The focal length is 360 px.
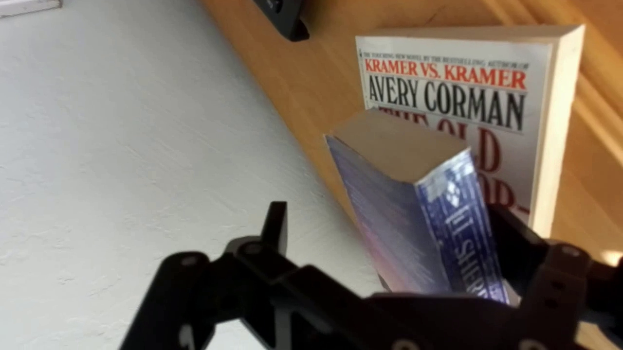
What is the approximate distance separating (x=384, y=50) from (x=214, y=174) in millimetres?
213

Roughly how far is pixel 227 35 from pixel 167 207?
7.27 inches

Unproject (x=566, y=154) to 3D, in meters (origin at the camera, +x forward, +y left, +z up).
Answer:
(0.158, -0.111, 0.010)

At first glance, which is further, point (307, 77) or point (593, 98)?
point (307, 77)

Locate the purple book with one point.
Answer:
(399,224)

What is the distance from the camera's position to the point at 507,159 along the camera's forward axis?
6.20 inches

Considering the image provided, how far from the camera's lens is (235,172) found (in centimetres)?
34.9

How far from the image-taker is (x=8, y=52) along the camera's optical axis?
1.063ft

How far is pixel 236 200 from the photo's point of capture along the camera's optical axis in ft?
1.115

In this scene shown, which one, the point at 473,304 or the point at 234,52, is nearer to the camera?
the point at 473,304

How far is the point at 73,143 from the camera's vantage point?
1.027 ft

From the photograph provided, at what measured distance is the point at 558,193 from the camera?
0.554 ft

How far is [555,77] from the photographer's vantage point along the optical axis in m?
0.132

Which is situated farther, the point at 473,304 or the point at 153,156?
the point at 153,156

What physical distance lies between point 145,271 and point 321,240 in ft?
0.518

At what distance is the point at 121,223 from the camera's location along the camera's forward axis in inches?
11.88

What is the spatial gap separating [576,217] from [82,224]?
13.28 inches

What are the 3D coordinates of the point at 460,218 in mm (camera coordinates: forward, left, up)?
(126, -51, -15)
